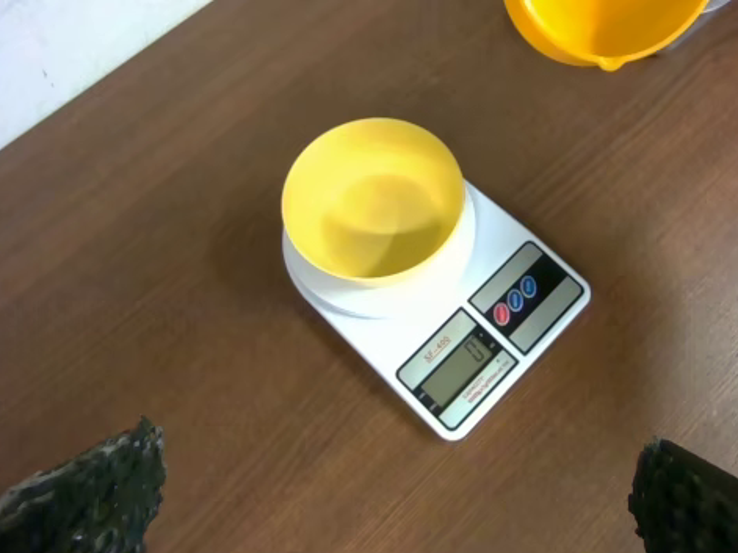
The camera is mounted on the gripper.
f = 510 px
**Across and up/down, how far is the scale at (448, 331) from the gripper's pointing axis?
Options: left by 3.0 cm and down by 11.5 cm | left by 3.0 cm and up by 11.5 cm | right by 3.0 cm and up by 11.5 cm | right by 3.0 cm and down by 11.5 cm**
right by 3.0 cm and down by 11.5 cm

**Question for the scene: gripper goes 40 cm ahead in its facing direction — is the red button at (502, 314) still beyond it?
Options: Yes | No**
No

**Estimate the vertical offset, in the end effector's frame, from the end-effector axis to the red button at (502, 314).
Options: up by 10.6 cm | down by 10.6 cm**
down by 10.6 cm

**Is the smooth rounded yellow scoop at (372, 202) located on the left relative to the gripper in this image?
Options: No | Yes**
Yes

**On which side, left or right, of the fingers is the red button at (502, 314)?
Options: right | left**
right

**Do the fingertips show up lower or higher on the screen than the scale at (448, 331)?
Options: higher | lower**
lower

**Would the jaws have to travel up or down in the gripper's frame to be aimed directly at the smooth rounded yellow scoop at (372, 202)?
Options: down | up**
down

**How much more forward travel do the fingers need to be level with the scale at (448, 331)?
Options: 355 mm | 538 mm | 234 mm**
234 mm

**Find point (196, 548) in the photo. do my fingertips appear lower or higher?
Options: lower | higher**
higher

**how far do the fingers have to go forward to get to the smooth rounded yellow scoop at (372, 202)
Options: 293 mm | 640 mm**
293 mm

